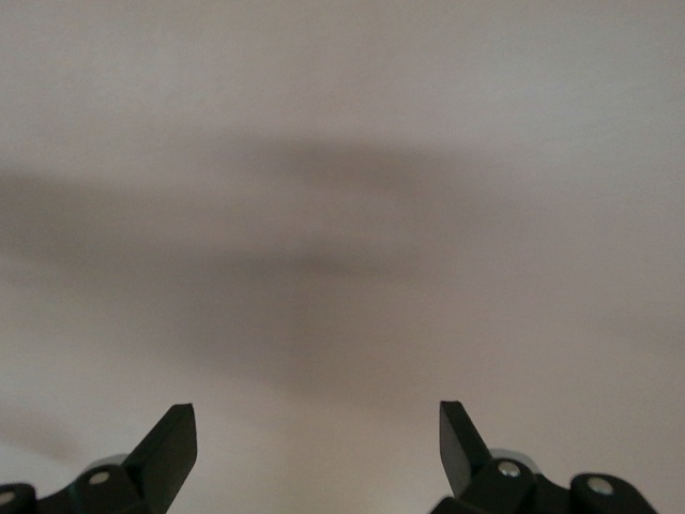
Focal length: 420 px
What's the depth to the spot at (4, 140)?
(A) 24.4 centimeters
(B) 48.3 centimeters
(C) 95.6 centimeters
(D) 12.3 centimeters

(B) 48.3 centimeters

100 centimeters: is the spot at (272, 410) farther than that from the camera?
(A) Yes
(B) No

(B) No

Which is closest to the camera between the spot at (382, 152) and the spot at (192, 489)?
(A) the spot at (192, 489)
(B) the spot at (382, 152)

(B) the spot at (382, 152)

